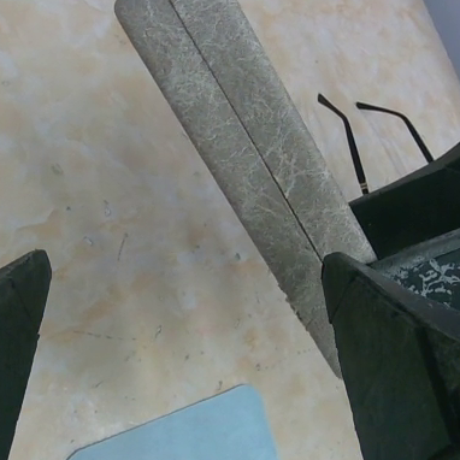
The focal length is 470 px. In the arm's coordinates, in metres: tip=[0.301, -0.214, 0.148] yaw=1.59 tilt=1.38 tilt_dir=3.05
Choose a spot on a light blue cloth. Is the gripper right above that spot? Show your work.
Light blue cloth: pixel (213, 447)
Going straight down, the gripper lands at: (60, 337)
Offset right in the picture ≈ 0.100 m
Offset up in the picture ≈ -0.052 m
Picture right, in the arm's axes = (cos(yaw), sin(yaw)) = (cos(1.59), sin(1.59)) = (-0.019, 1.000)
Picture up, in the arm's axes = (-sin(yaw), cos(yaw)) = (-1.000, -0.019)
Move = offset right * picture right + offset up * picture up = 0.100 * (-0.019, 1.000) + (-0.052) * (-1.000, -0.019) = (0.050, 0.101) m
Target = tip + move = (0.301, -0.214) + (0.050, 0.101) = (0.351, -0.113) m
Distance to move = sqrt(0.050^2 + 0.101^2) = 0.113 m
Lined up (within 0.02 m)? 0.113 >= 0.02, so no
